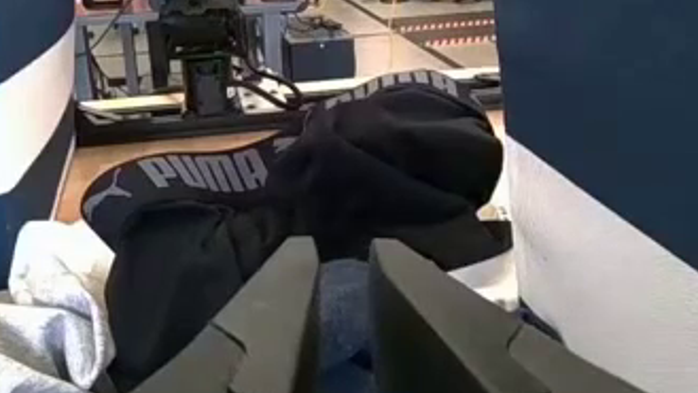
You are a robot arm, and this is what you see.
Between the surface at column 41, row 149 and the surface at column 20, row 9, the one closer to the camera is the surface at column 20, row 9.
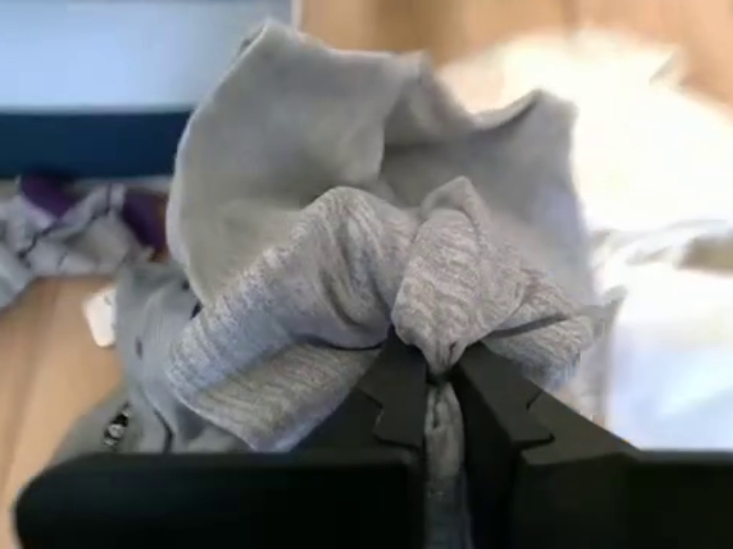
Between the surface at column 498, row 508 and the surface at column 303, row 342, the one closer to the camera is the surface at column 498, row 508.
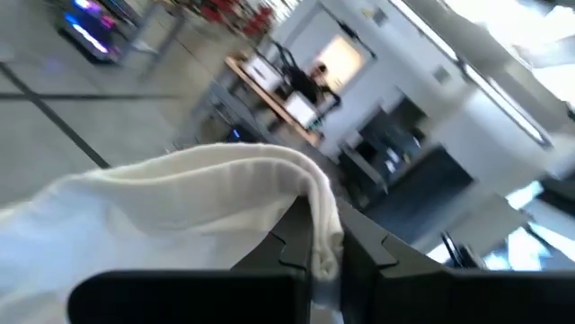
Between the surface at column 490, row 241 and the surface at column 397, row 244, the one closer to the camera is the surface at column 397, row 244.
